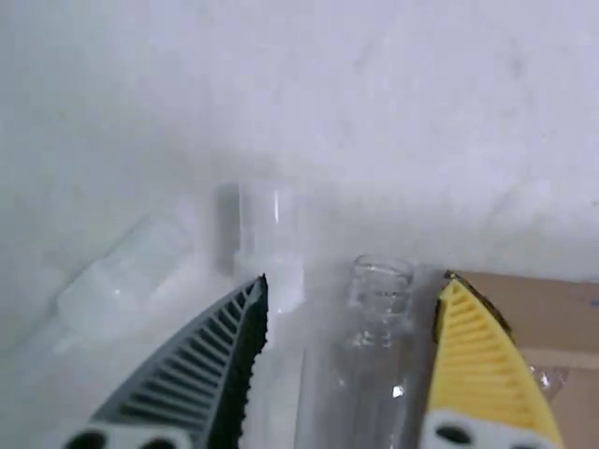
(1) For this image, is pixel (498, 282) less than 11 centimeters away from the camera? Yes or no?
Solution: no
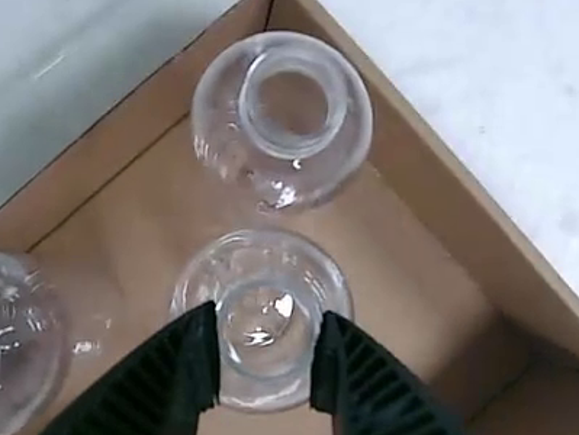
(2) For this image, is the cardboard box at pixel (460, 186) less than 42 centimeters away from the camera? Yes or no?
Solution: yes
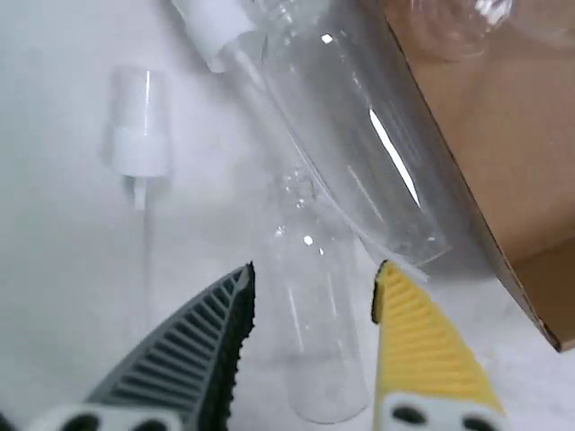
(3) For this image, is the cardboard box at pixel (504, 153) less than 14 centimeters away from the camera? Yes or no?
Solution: no
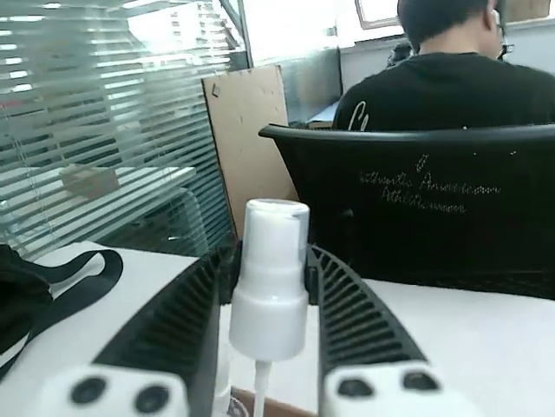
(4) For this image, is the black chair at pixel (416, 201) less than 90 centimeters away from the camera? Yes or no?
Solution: yes
